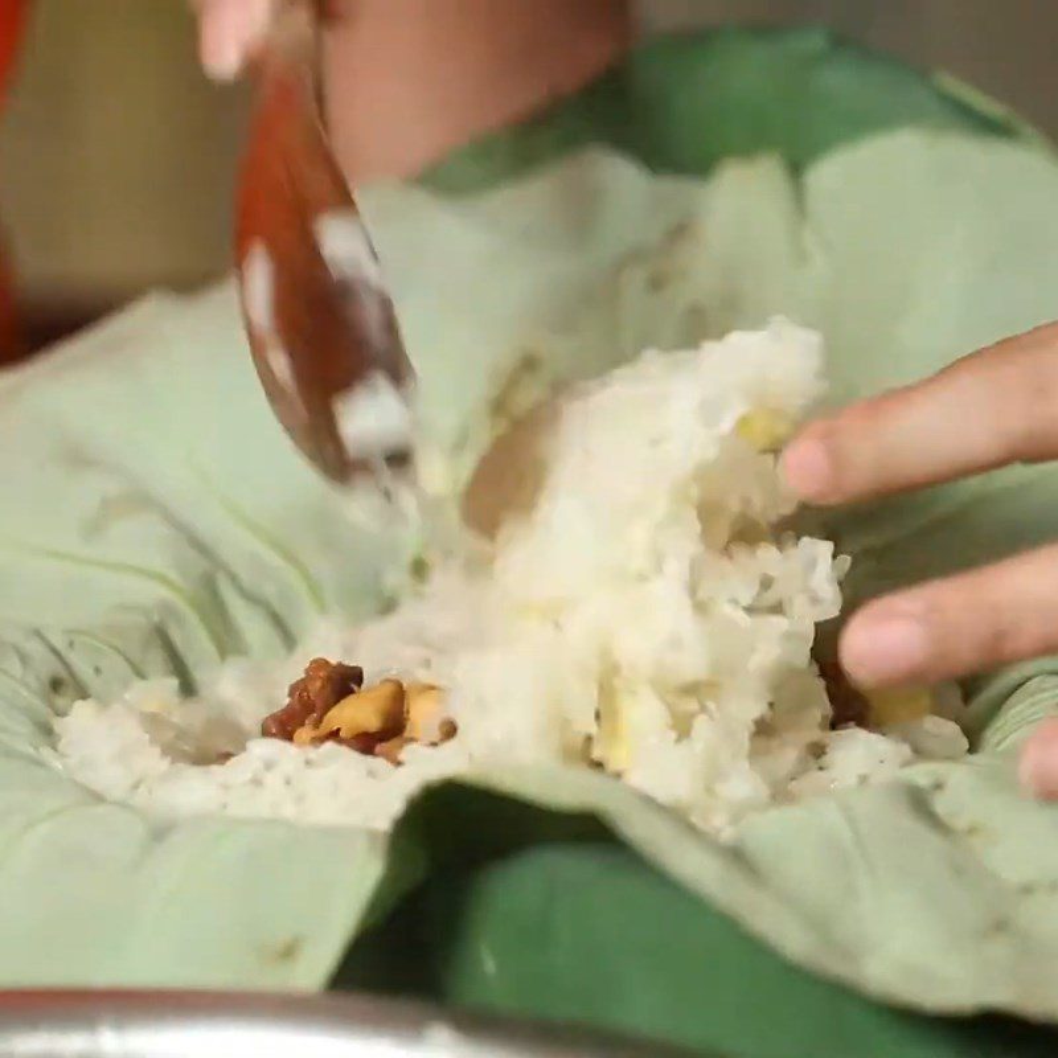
estimated depth of the white sticky rice: 40.6cm
